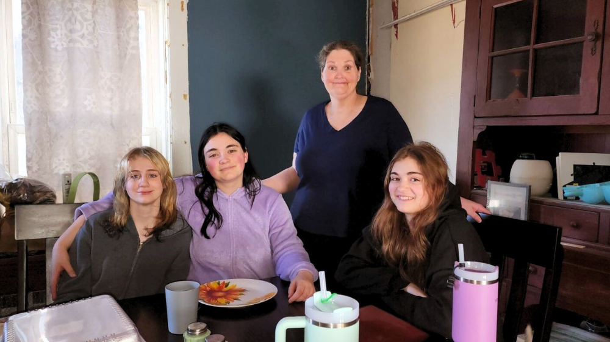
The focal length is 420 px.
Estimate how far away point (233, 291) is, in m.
1.039
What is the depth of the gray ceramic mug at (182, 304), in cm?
85.0
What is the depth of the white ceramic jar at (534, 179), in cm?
197.7
